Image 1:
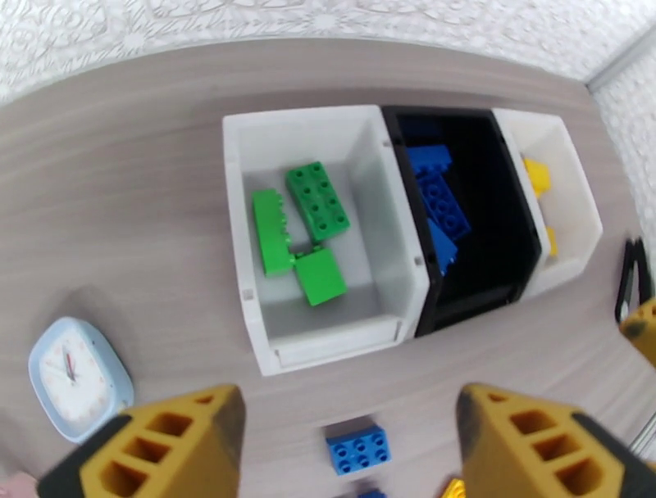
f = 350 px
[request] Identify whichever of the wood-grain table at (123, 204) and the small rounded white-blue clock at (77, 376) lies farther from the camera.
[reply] Looks like the wood-grain table.
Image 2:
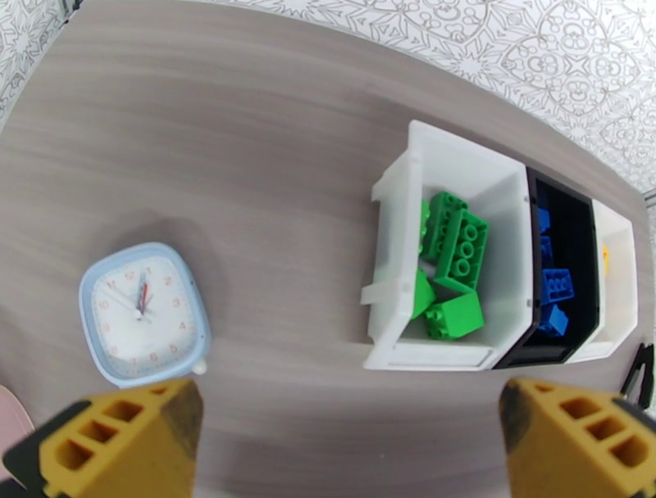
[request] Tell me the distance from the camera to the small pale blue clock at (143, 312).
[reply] 7.7 inches.
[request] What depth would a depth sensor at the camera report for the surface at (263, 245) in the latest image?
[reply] Depth: 10.5 inches.
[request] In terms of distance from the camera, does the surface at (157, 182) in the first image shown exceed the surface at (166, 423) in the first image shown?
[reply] yes
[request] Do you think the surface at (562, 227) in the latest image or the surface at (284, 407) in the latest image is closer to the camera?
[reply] The surface at (284, 407) in the latest image is closer.
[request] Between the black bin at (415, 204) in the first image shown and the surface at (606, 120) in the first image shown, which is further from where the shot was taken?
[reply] My answer is the surface at (606, 120) in the first image shown.
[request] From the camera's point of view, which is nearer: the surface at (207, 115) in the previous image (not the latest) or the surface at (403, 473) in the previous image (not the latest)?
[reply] It looks like the surface at (403, 473) in the previous image (not the latest) is nearer.
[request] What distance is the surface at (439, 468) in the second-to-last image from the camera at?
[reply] Depth: 10.4 inches.
